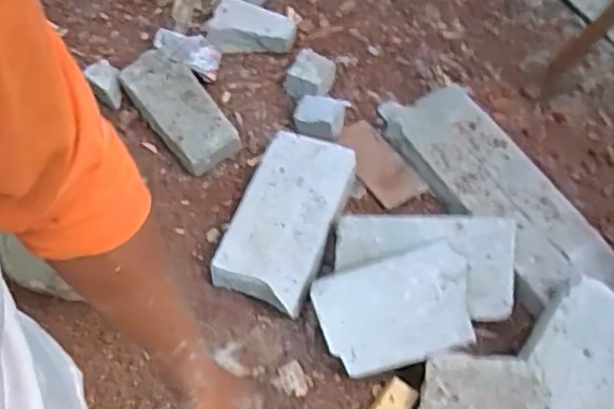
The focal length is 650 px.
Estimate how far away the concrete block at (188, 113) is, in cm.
156.7
